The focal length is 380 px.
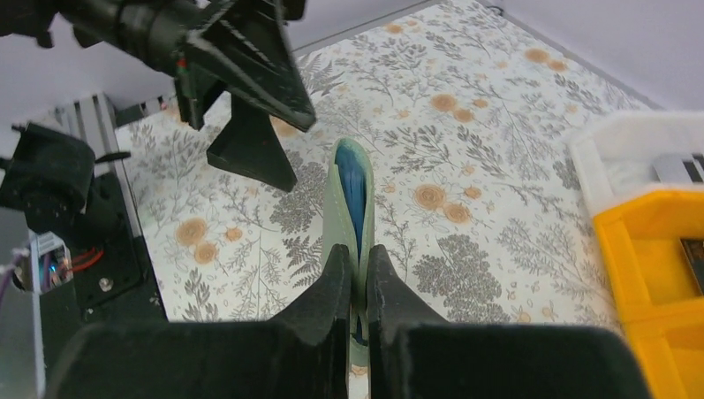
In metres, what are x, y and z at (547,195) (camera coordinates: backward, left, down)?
(-0.469, -0.244, -0.004)

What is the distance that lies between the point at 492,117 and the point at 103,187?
0.557 metres

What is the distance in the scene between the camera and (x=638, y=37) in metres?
0.552

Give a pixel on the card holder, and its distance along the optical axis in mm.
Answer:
(349,189), 147 mm

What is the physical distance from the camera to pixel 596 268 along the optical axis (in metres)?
0.408

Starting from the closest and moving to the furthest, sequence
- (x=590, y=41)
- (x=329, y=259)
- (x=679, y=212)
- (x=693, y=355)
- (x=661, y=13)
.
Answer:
(x=329, y=259), (x=693, y=355), (x=679, y=212), (x=661, y=13), (x=590, y=41)

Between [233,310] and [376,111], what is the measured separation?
1.144ft

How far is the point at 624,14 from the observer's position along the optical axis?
21.87 inches

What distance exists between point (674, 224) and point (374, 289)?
449mm

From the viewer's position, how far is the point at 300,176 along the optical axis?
20.51 inches

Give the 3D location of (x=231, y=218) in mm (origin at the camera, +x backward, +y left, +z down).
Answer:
(-489, 152, 25)

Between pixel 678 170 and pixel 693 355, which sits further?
pixel 678 170

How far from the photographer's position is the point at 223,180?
20.84 inches

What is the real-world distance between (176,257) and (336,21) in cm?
57.3

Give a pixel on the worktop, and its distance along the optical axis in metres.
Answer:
[479, 148], 0.525 metres

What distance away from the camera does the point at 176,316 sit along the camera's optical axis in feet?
1.371

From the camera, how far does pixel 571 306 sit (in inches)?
15.20

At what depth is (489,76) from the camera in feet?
2.017

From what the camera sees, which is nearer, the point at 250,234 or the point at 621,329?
the point at 621,329
